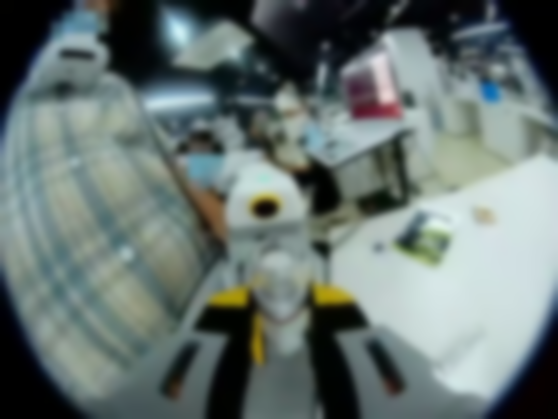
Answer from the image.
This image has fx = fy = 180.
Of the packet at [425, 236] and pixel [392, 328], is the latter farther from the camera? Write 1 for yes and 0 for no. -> 0
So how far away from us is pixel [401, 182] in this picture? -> approx. 0.610 m
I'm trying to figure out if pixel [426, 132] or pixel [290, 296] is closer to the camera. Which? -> pixel [290, 296]
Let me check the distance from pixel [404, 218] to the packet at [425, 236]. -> approx. 0.081 m
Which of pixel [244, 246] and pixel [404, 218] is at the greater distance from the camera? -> pixel [404, 218]
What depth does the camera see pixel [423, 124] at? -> approx. 1.276 m
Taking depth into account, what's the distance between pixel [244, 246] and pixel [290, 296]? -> approx. 0.096 m
